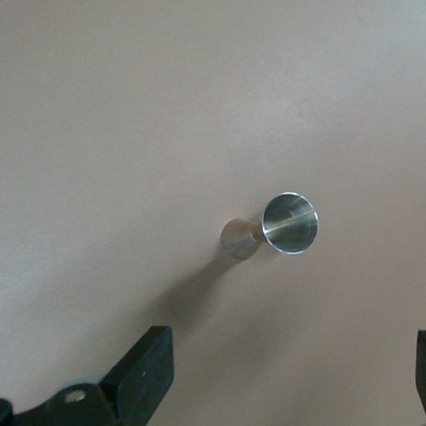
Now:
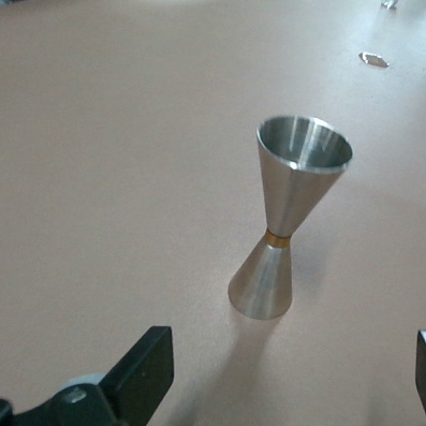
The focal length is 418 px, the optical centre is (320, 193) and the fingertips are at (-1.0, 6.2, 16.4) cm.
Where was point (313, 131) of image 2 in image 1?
[297, 213]
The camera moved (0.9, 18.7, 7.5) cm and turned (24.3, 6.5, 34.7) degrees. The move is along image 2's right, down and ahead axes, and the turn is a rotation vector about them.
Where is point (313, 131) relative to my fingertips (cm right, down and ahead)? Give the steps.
In image 1: (297, 213)
Lens distortion: small
With the camera's turn undone = (297, 213) rotated by (-24.3, -6.5, -34.7) degrees = (321, 423)
Parallax in y = 423 - 131 = 292 px
Pixels from centre = 423 - 193 = 230 px
Depth = (focal length · move down - pixels from centre · move ahead) / parallax = (418 · 18.7 - 230 · 7.5) / 292 = (7816.6 - 1725) / 292 = 6091.6 / 292 = 20.9 cm
Right of the camera = (x - centre x) · depth / focal length = (313 - 320) · 20.9 / 418 = -0.3 cm
Down from the camera = (y - centre y) · depth / focal length = (131 - 193) · 20.9 / 418 = -3.1 cm
Offset = (right, down, depth) - fingertips = (-0.3, -3.1, 20.9) - (-1.0, 6.2, 16.4) = (0.7, -9.3, 4.5) cm
Is that point where the fingertips would close? no
